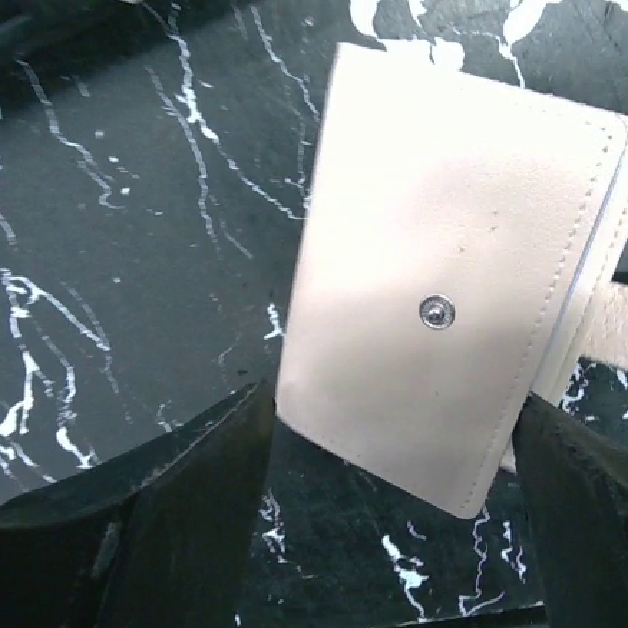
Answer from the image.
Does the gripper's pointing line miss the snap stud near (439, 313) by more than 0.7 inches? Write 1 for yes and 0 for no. 1
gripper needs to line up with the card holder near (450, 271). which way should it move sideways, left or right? right
